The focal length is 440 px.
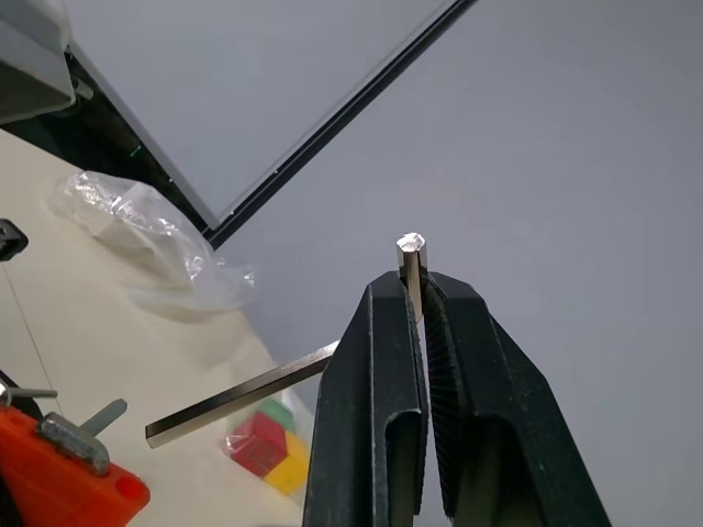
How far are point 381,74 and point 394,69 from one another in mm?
26

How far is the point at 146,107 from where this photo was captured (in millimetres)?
837

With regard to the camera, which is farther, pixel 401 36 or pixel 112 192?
pixel 401 36

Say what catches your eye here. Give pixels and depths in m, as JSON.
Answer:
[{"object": "loose hex key", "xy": [238, 395], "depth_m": 0.105}]

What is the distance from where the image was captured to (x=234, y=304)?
1.895 ft

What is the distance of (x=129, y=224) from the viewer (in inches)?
18.12

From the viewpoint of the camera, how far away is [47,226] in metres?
0.439

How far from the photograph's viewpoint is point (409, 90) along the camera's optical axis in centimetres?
81.0

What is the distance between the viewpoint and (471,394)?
0.061 metres

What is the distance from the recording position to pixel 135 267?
0.501 metres

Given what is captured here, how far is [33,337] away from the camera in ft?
1.025

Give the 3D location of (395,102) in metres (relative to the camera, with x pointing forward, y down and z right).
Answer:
(0.813, -0.302, 0.089)

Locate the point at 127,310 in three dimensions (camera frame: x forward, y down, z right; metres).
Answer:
(0.438, 0.049, -0.226)

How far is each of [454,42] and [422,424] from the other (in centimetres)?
88.1

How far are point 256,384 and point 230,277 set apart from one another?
1.573ft

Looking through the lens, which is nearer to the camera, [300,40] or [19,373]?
[19,373]

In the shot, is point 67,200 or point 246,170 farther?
point 246,170

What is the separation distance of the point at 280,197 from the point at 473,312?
787 millimetres
